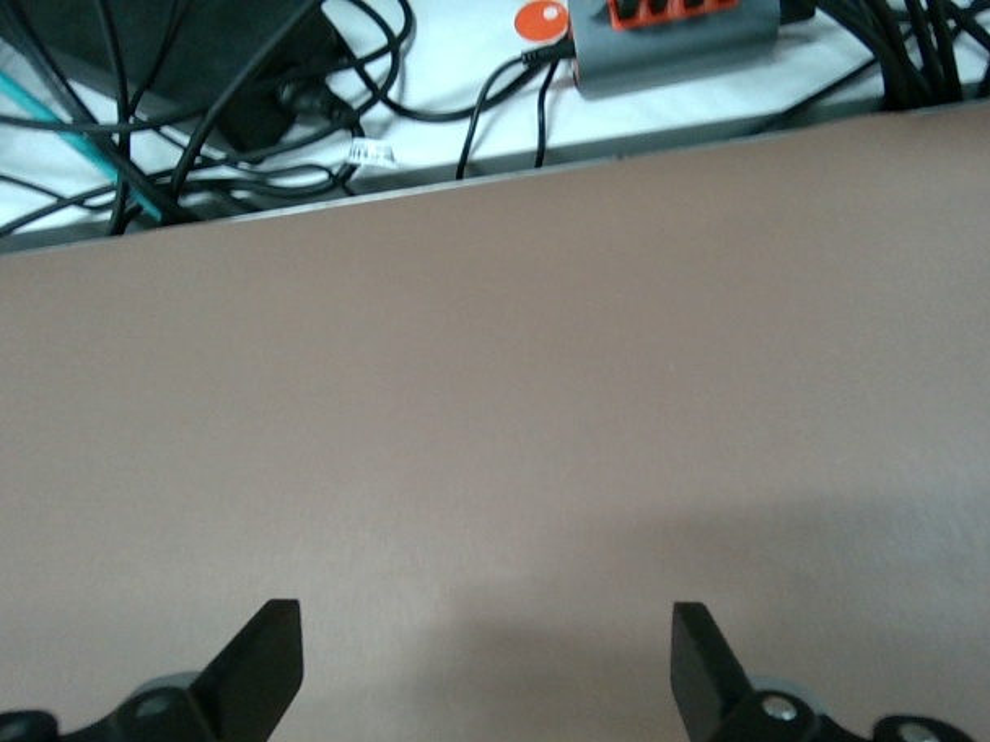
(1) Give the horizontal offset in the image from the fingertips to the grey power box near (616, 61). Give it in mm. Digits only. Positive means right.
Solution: 52
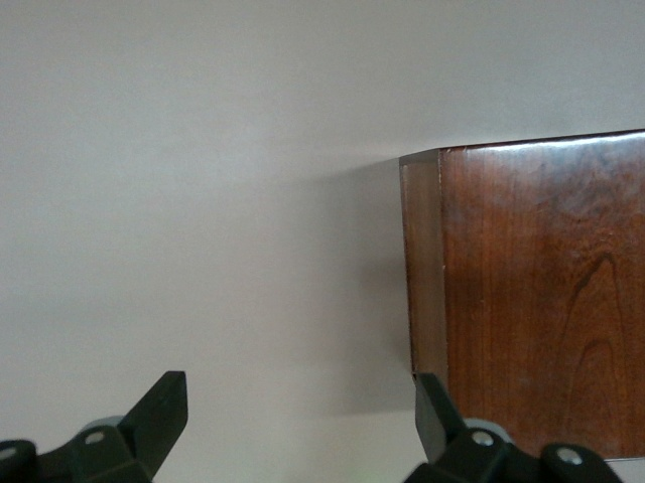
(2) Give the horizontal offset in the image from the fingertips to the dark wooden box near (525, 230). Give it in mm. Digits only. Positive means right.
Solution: 202
